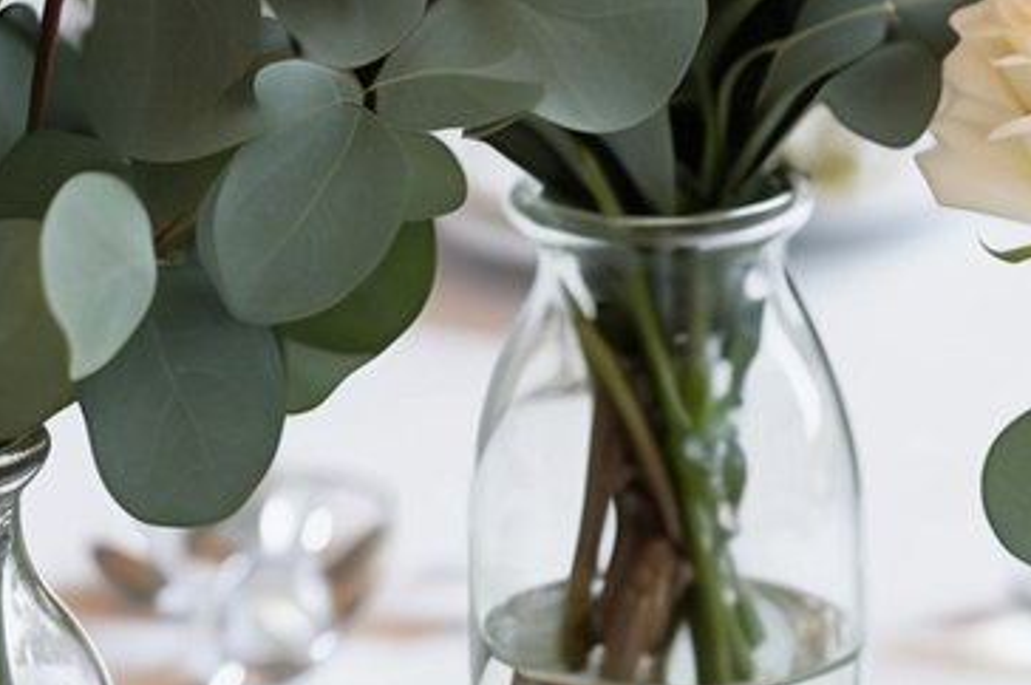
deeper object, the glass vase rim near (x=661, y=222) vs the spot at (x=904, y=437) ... the spot at (x=904, y=437)
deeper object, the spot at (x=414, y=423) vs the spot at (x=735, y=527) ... the spot at (x=414, y=423)
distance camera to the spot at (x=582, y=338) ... 111.9 cm
